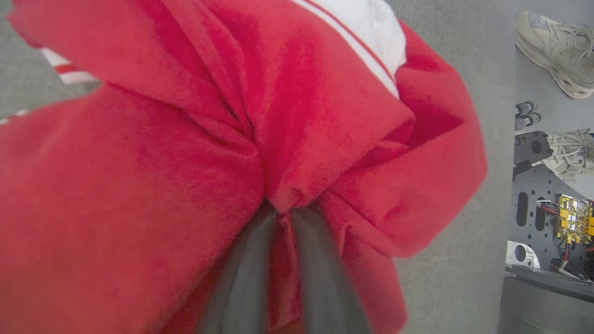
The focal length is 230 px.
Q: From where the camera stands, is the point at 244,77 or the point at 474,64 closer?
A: the point at 244,77
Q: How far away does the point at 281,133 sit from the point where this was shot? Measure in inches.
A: 3.2 inches
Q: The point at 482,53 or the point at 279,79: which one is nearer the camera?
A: the point at 279,79
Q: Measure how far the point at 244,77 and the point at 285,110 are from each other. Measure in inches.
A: 0.7 inches
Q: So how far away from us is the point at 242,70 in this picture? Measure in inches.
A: 3.2 inches
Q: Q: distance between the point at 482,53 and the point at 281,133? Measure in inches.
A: 7.0 inches
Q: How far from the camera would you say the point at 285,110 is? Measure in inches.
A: 3.2 inches
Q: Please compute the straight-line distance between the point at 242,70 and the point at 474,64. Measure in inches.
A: 6.7 inches
